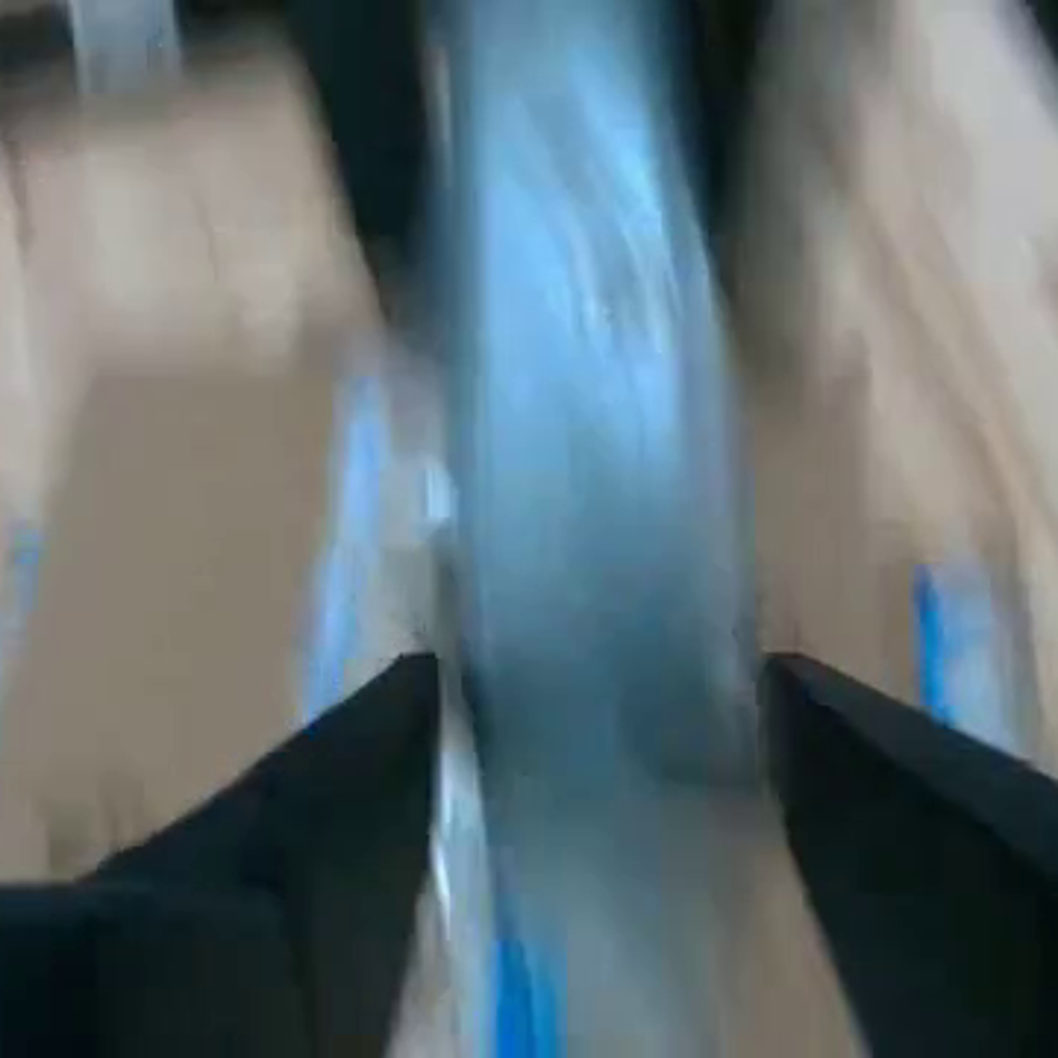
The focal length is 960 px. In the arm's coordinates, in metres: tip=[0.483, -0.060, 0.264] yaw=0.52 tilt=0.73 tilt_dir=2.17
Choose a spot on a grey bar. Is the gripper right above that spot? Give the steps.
Grey bar: pixel (580, 559)
Going straight down, the gripper lands at: (614, 713)
Offset right in the picture: about -0.003 m
Offset up in the picture: about 0.018 m
Picture right, in the arm's axes = (cos(yaw), sin(yaw)) = (cos(0.52), sin(0.52)) = (0.868, 0.497)
Picture up, in the arm's axes = (-sin(yaw), cos(yaw)) = (-0.497, 0.868)
Move = offset right * picture right + offset up * picture up = -0.003 * (0.868, 0.497) + 0.018 * (-0.497, 0.868) = (-0.012, 0.014) m
Goal = tip + move = (0.483, -0.060) + (-0.012, 0.014) = (0.471, -0.046) m
Distance to move = sqrt((-0.012)^2 + 0.014^2) = 0.018 m
Lined up (within 0.02 m)? 0.018 < 0.02, so yes
